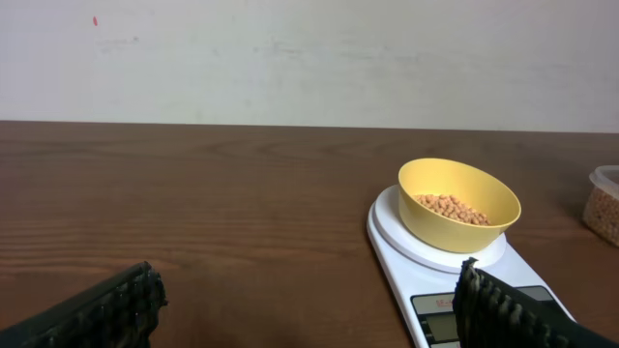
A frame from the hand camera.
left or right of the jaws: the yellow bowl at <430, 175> right
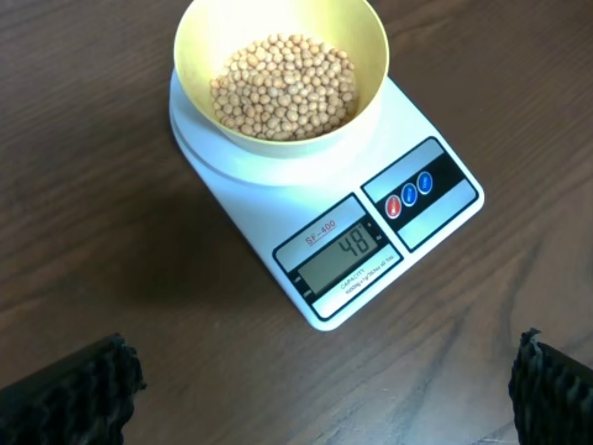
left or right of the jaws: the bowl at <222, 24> left
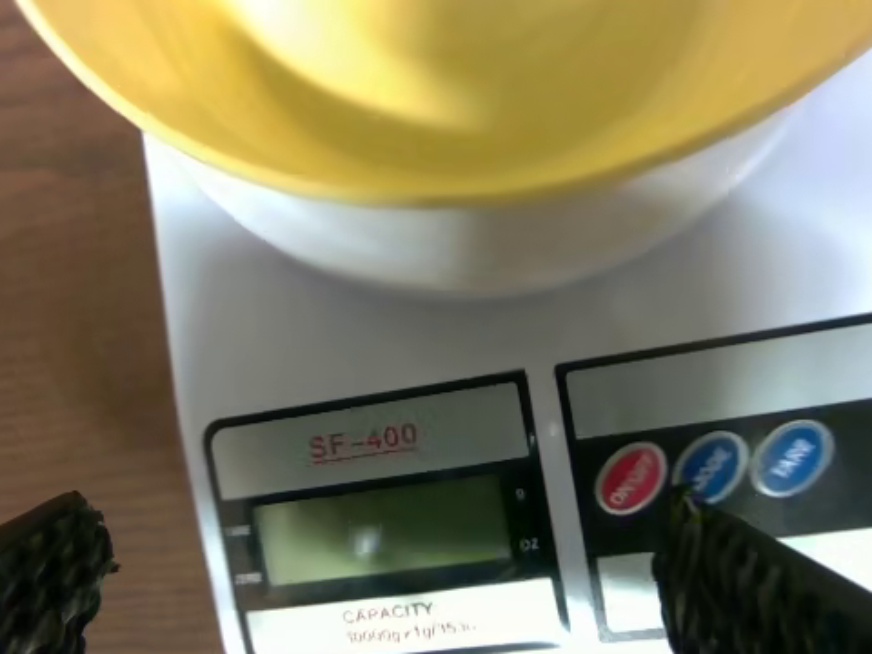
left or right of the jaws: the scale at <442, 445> right
